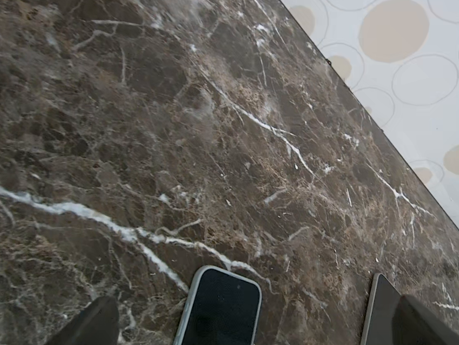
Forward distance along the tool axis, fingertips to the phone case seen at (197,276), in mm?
110 mm

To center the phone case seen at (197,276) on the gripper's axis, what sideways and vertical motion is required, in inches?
1.9 in left and 4.4 in down

